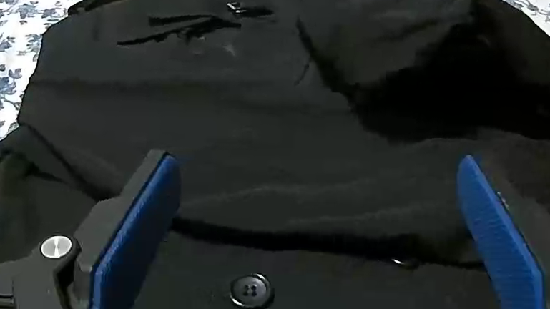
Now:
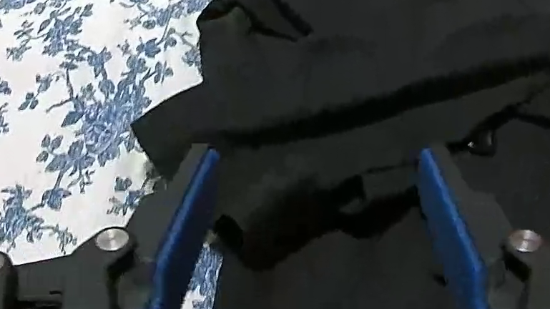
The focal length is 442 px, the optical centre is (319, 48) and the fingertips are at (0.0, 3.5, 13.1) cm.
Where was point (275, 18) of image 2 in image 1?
[47, 161]
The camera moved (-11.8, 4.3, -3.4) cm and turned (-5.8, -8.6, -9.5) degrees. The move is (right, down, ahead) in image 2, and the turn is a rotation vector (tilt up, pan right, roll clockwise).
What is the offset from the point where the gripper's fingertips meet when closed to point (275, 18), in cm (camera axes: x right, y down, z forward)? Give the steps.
Match in image 1: (47, 161)
Lens distortion: too large to triangulate
Depth by eye ≈ 31.1 cm
Right of the camera = (x − centre x) × depth ÷ focal length = (275 − 319) × 31.1 ÷ 442 = -3.1 cm
Down from the camera = (y − centre y) × depth ÷ focal length = (18 − 48) × 31.1 ÷ 442 = -2.1 cm
From the fingertips = (right, down, depth) − fingertips = (-3.1, -2.1, 31.1) − (0.0, 3.5, 13.1) = (-3.1, -5.6, 18.0) cm
Between the fingers? no
